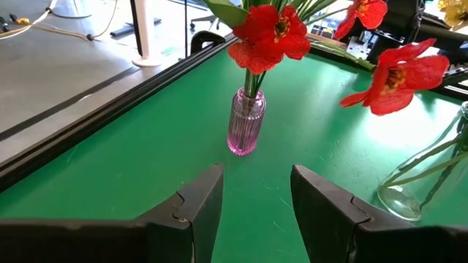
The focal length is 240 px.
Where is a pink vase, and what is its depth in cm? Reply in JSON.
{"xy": [245, 125], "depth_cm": 29.8}
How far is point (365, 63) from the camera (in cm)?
59.5
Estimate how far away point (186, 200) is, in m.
0.07
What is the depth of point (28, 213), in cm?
23.3
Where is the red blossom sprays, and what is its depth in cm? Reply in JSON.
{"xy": [270, 33], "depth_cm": 12.1}
